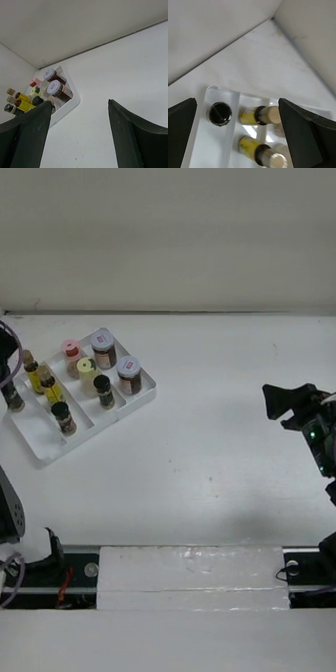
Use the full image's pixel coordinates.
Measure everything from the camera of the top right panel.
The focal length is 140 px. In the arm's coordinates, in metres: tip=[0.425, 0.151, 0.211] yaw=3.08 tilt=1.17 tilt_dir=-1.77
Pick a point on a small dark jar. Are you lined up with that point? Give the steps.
Small dark jar: pixel (219, 113)
Spot straight below the gripper: (220, 109)
Error right in the image ≈ -0.003 m
Error up in the image ≈ -0.006 m
Image right, in the arm's axes = (cos(yaw), sin(yaw)) = (cos(3.08), sin(3.08)) = (-0.998, 0.062)
Image up, in the arm's axes = (-sin(yaw), cos(yaw)) = (-0.062, -0.998)
Move = error right × image right + error up × image up = -0.003 × (-0.998, 0.062) + (-0.006) × (-0.062, -0.998) = (0.003, 0.006) m
Target = tip + move = (0.425, 0.151) + (0.003, 0.006) = (0.428, 0.157) m
Length of the move = √(0.003² + 0.006²) = 0.007 m
Lined up (within 0.02 m)? 0.007 < 0.02, so yes
